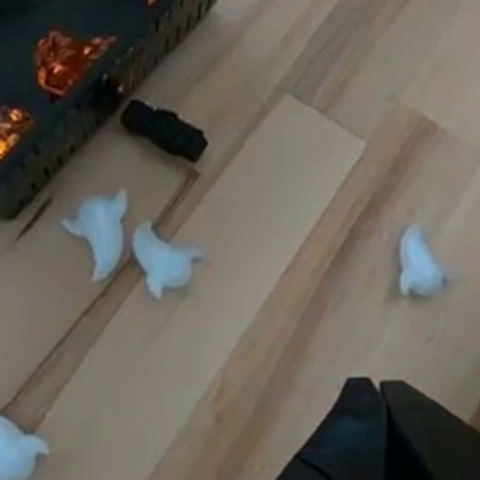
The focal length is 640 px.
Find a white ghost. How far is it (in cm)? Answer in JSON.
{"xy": [93, 223], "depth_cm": 23.8}
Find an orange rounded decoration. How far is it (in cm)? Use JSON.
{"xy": [2, 122], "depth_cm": 23.8}
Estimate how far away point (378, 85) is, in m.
0.276
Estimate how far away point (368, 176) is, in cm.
26.6
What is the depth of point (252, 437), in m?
0.235
